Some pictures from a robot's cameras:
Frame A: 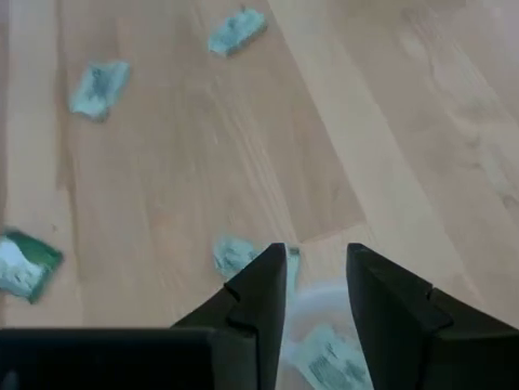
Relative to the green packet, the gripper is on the right.
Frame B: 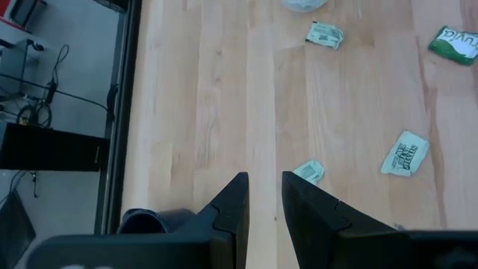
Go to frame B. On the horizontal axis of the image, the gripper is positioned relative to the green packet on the left.
